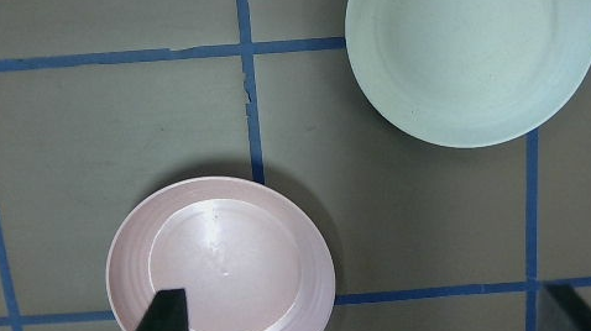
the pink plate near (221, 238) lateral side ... Left
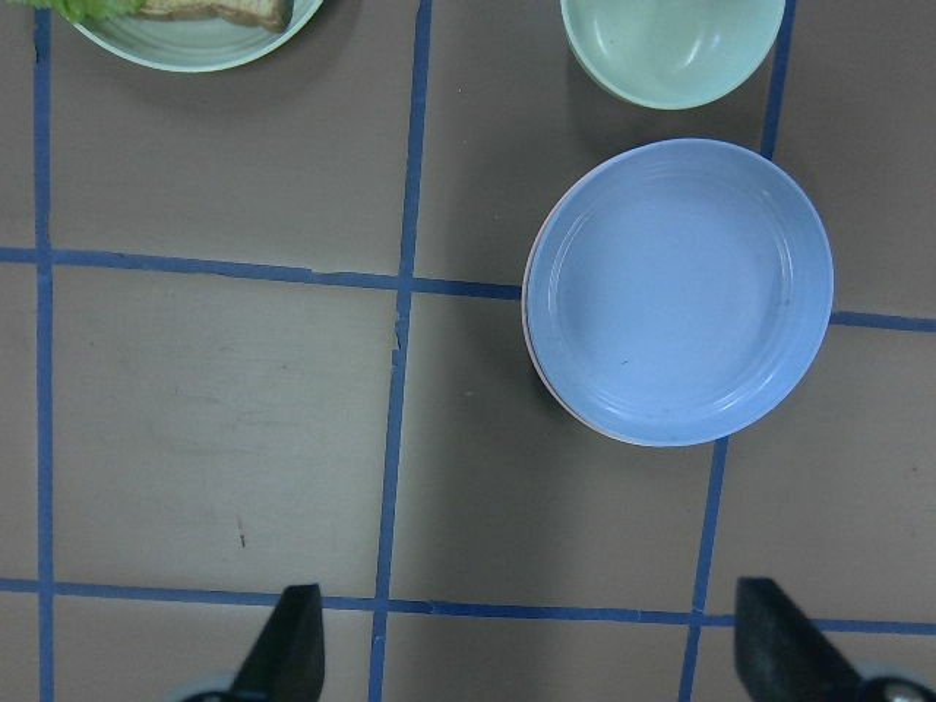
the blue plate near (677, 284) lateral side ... Right
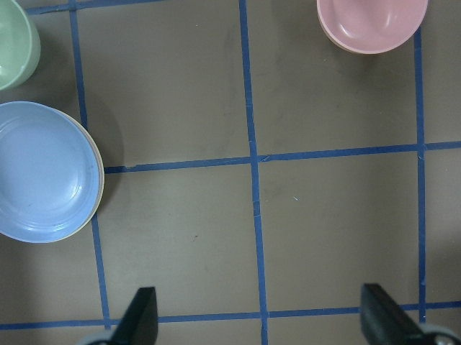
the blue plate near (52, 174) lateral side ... Left
